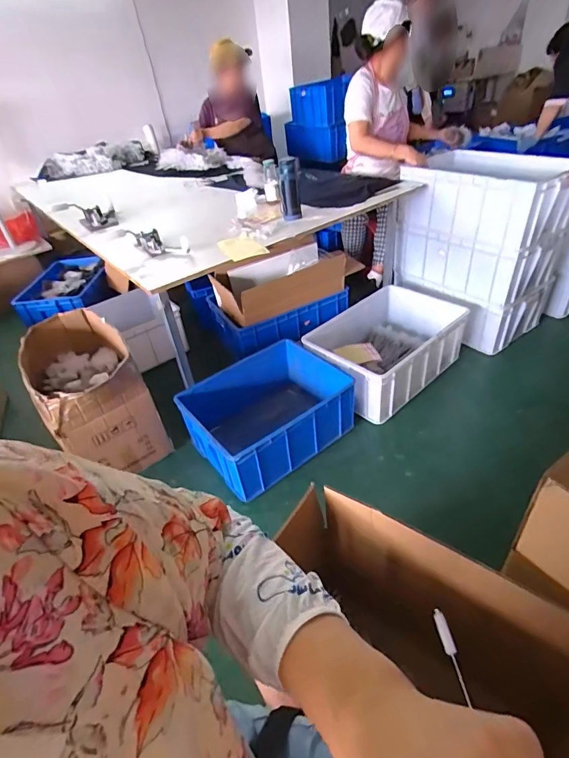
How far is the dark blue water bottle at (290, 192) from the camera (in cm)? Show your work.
Edge pixels: (288, 156), (291, 221)
Physical size ≈ 22.7 cm
Apparent size = √((291 - 288)² + (221 - 156)²) = 65 px
Focal length ≈ 410 px
Depth = focal length · physical size / apparent size = 410 · 22.7 / 65 = 143.2 cm
